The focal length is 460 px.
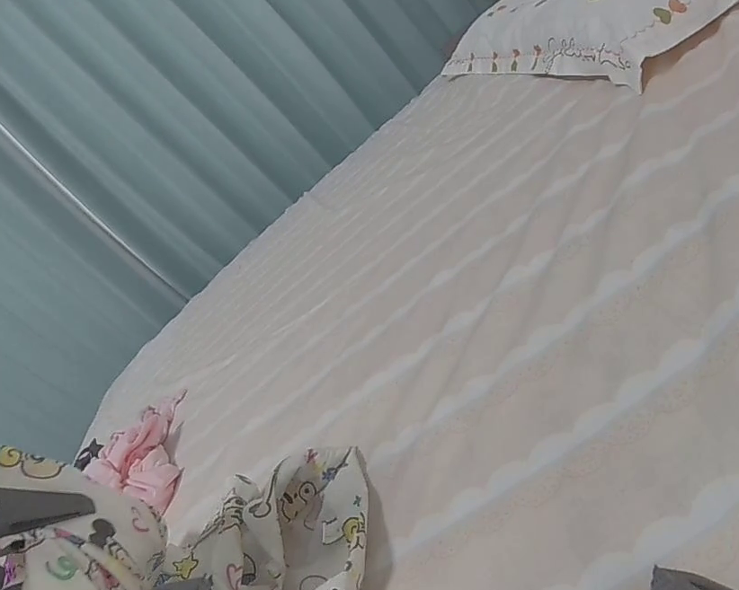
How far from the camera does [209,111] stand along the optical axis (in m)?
1.521

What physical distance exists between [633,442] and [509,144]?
0.452m

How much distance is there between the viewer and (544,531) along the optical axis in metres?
0.195

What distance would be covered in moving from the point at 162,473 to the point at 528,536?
0.498 m

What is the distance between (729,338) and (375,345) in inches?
11.81

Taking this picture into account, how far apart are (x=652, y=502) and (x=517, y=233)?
10.77 inches

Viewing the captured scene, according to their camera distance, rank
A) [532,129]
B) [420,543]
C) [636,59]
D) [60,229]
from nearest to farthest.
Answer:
[420,543], [636,59], [532,129], [60,229]

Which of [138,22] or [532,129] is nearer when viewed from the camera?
[532,129]

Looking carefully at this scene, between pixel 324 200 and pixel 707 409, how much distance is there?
1.005m

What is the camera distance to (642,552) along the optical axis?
155 mm

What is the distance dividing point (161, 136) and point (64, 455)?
5.489 feet

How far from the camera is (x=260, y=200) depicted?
167.0 centimetres

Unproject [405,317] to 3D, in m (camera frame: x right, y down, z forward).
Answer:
(0.033, 0.021, 0.432)

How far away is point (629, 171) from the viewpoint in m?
0.345

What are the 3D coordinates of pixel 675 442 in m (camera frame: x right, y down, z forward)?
(0.140, 0.065, 0.178)

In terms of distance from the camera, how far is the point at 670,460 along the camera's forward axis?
0.175 m

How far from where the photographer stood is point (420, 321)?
0.410m

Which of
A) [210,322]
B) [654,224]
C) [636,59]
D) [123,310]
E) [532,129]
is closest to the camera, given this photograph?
[654,224]

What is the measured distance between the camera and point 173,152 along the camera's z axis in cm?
156.1

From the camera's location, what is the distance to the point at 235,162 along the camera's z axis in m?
1.605

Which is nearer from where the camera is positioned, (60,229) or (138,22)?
(138,22)

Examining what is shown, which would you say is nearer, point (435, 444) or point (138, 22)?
point (435, 444)

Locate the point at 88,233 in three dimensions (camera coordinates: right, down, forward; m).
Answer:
(-1.057, -0.247, 1.634)
